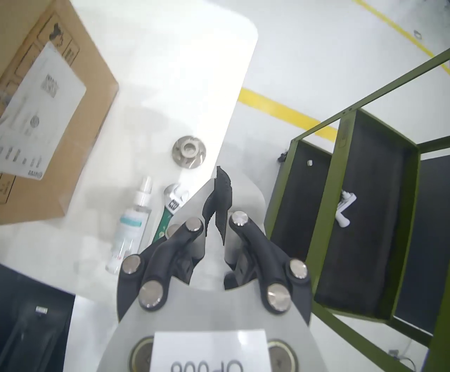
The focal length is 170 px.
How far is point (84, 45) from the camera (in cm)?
18.7
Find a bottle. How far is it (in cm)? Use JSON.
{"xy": [133, 220], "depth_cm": 23.4}
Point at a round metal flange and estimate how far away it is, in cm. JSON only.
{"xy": [188, 150], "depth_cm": 27.2}
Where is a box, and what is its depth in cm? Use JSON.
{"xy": [64, 25], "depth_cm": 15.3}
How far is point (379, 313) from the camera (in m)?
0.51
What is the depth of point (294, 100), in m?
1.05
